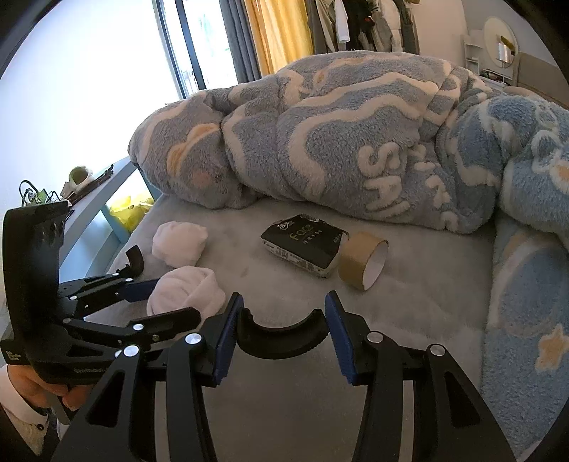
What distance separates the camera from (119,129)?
1.026 metres

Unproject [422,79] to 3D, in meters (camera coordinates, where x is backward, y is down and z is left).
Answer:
(-0.178, -0.204, -0.176)

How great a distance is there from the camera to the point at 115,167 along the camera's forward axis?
63.0cm

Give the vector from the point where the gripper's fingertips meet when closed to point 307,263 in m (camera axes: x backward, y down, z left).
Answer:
(-0.055, -0.016, -0.019)

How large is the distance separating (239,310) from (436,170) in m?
0.240

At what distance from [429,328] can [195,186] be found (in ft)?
0.924

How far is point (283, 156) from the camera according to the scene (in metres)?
0.207

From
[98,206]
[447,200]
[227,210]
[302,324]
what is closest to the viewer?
[302,324]

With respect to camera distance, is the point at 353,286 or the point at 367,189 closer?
the point at 353,286

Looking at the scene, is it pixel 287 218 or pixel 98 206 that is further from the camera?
pixel 98 206

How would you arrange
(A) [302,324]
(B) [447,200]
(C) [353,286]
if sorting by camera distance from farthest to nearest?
(B) [447,200] > (C) [353,286] > (A) [302,324]

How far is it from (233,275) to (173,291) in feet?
0.211

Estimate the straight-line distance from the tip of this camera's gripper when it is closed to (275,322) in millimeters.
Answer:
44

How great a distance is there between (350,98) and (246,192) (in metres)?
0.173

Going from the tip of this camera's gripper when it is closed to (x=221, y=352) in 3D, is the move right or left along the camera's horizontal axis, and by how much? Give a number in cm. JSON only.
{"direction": "left", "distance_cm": 2.5}

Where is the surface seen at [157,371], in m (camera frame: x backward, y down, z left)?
(-0.060, 0.049, 0.047)

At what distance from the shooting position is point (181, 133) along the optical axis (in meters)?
0.209

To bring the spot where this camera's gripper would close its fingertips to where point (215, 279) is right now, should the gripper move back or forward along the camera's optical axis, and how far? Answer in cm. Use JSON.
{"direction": "forward", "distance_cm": 3.7}

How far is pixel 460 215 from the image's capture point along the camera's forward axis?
18.5 cm

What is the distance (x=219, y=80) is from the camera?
1.699m

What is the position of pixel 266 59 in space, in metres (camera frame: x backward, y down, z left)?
(-1.278, -1.422, 0.140)

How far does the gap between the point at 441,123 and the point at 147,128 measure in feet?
1.237

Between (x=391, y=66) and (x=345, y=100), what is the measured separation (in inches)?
3.90

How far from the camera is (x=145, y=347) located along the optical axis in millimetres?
105

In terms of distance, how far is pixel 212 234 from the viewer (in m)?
0.250

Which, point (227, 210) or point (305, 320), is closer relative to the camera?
point (305, 320)

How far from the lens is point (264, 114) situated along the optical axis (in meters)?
0.222
